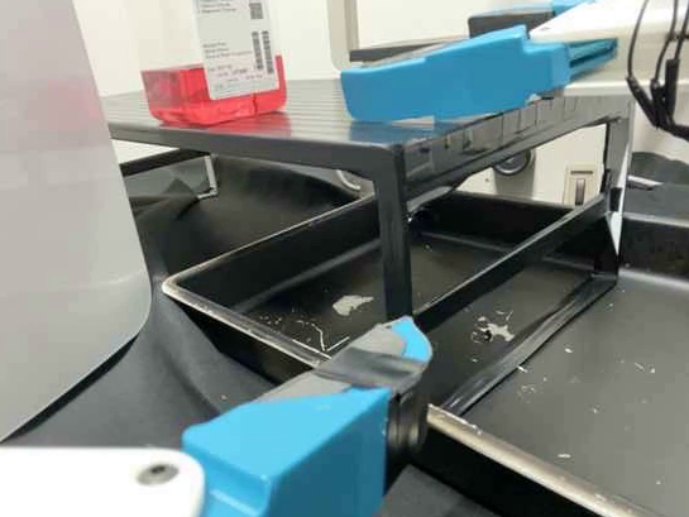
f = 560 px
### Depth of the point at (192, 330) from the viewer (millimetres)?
335 mm

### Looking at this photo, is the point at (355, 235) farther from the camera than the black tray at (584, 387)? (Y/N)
Y

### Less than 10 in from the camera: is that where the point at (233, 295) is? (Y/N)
N

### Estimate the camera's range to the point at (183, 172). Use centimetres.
77.2 cm

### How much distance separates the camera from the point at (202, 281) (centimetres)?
38.9 cm

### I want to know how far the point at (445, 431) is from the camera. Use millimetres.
221 mm

